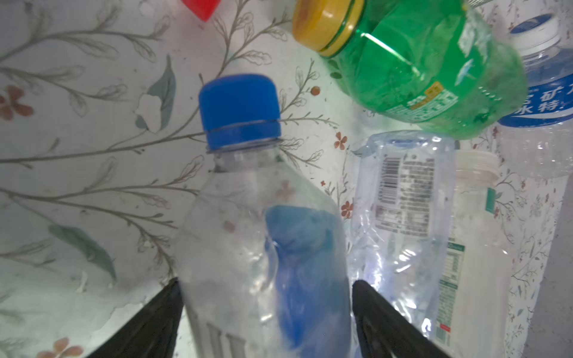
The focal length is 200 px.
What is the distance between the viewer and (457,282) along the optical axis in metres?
0.146

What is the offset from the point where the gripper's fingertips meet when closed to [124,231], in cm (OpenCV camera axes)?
(-7.0, -2.6, 0.0)

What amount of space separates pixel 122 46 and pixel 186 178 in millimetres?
61

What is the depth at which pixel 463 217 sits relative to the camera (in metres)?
0.162

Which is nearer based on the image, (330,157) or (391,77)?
(391,77)

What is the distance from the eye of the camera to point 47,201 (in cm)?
8.3

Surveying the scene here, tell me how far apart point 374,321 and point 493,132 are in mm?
281

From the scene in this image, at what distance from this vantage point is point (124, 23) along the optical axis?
8.8 centimetres

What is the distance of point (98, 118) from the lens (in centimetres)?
8.7

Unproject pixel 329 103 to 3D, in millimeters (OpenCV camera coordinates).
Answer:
(39, -48, 137)

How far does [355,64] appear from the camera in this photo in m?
0.105

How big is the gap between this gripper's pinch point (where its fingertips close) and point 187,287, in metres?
0.038

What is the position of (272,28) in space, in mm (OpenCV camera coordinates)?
(0, -81, 116)

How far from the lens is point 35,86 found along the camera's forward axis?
7.9cm

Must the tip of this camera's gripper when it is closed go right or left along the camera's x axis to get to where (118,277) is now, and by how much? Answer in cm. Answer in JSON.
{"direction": "left", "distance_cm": 7.4}

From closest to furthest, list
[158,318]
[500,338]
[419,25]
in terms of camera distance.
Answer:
[158,318]
[419,25]
[500,338]

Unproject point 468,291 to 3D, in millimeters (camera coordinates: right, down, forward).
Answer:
(142, 78, 145)

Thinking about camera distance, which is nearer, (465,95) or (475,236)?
(465,95)

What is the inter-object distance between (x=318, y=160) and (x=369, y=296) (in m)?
0.079

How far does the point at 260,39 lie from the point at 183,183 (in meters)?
0.086

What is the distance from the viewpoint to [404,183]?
0.368 feet

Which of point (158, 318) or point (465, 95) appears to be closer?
point (158, 318)

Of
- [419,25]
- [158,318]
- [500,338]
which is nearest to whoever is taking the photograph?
[158,318]

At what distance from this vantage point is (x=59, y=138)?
3.27 inches

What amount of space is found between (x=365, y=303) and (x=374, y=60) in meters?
0.107

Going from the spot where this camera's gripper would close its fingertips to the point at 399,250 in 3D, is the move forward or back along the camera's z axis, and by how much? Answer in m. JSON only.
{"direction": "forward", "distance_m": 0.019}

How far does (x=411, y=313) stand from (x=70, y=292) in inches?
6.89
